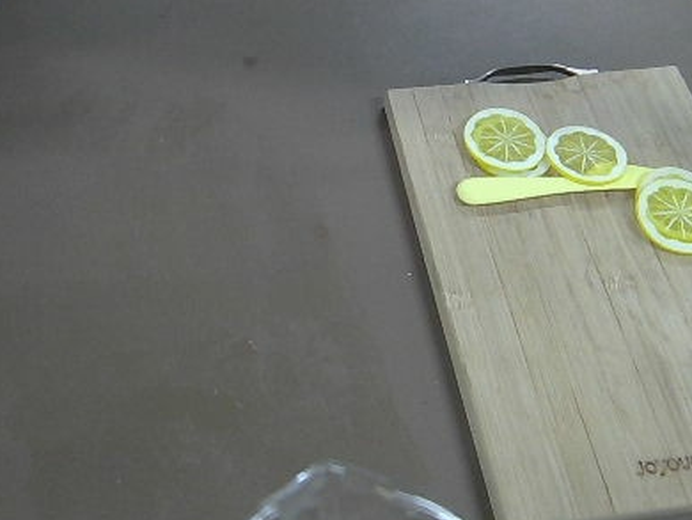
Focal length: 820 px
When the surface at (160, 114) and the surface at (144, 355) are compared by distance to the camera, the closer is the surface at (144, 355).
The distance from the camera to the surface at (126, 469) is 0.482 metres.
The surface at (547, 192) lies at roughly 0.589 metres from the camera.
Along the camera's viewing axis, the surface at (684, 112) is 0.650 metres out.
